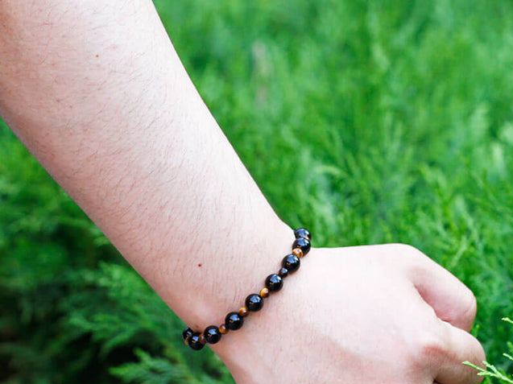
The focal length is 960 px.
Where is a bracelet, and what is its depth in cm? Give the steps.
Pixel: (252, 299)
Edge pixels: (192, 348), (308, 244)
Size in pixels = √((308 - 192)² + (348 - 244)²) = 156 px
Physical size ≈ 6.3 cm
Distance = focal length · physical size / size in pixels = 960 · 6.3 / 156 = 38.8 cm
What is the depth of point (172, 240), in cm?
38.3
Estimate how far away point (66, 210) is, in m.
0.640
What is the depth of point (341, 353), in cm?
37.9
